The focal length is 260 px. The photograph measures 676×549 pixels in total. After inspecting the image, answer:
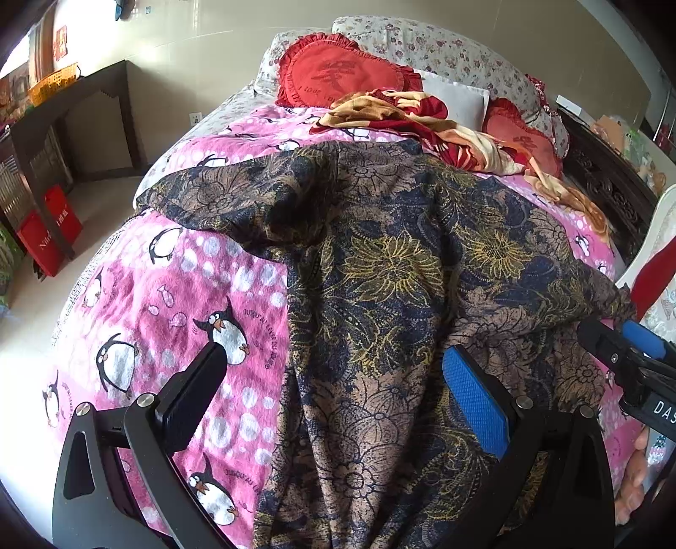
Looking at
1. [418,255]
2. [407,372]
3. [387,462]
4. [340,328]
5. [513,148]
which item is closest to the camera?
[387,462]

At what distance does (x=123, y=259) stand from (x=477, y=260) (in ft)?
1.39

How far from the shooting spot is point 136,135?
1103mm

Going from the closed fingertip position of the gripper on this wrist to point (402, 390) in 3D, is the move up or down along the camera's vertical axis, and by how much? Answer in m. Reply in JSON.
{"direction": "down", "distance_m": 0.050}

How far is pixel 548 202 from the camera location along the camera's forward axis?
36.8 centimetres

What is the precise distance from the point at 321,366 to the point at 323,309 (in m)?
0.05

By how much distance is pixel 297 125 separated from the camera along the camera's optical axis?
422mm

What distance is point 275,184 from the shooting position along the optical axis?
0.24m

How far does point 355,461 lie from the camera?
5.98 inches

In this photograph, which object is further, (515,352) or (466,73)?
(466,73)

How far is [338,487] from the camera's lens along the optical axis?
136mm

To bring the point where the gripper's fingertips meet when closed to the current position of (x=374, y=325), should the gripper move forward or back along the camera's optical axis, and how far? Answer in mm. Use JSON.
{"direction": "forward", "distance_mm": 81}

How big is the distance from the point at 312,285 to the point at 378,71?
2.352ft

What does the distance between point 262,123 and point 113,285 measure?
0.44 metres

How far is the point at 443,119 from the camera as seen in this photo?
1.229 ft

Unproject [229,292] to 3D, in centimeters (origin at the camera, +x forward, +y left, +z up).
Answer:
(22.5, 9.6, -1.5)

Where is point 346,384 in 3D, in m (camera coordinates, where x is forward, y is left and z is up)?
(0.189, -0.009, -0.084)

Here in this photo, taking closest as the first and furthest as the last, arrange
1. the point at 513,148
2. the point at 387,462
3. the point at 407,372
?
the point at 387,462, the point at 407,372, the point at 513,148

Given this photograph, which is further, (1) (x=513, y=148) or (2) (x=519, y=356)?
(1) (x=513, y=148)

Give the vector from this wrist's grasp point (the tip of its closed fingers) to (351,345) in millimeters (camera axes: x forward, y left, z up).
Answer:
(75, -14, -21)

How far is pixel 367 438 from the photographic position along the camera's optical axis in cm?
15.7

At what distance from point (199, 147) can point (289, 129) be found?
17.9 centimetres

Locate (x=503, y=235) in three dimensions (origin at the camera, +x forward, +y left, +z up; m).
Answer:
(0.283, -0.219, 0.053)

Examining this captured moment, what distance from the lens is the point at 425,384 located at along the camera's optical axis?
18.1 cm

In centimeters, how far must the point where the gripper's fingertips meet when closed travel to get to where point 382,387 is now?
7.5

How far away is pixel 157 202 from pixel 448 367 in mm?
374

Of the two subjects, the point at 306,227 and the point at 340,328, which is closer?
the point at 340,328
